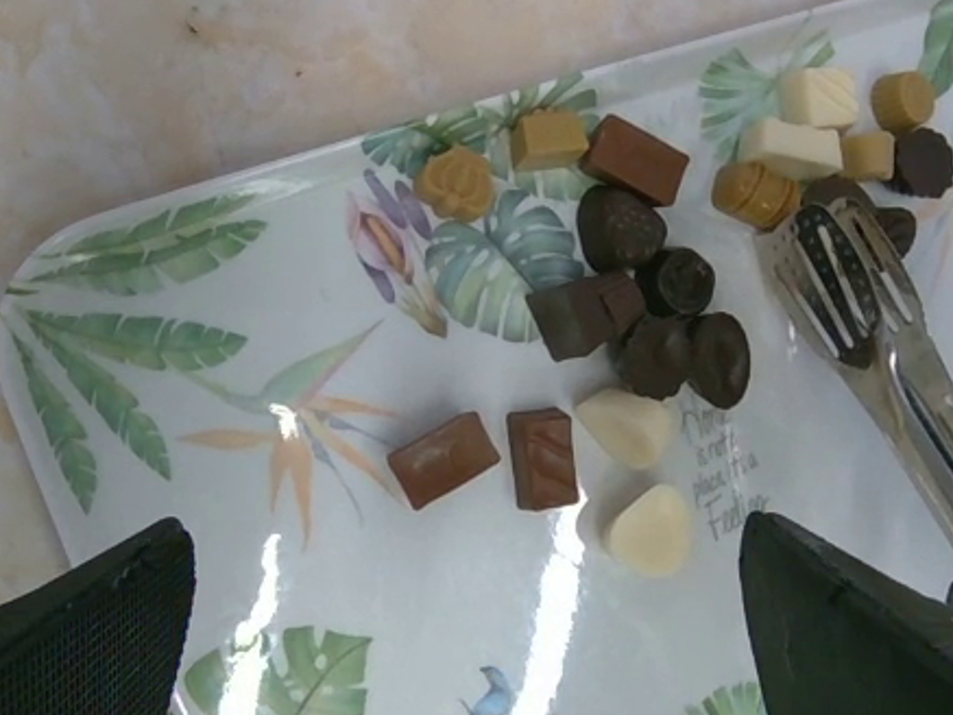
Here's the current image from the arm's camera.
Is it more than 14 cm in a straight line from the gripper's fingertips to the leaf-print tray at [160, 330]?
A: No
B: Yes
B: Yes
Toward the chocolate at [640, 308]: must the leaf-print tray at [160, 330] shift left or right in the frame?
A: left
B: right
B: right
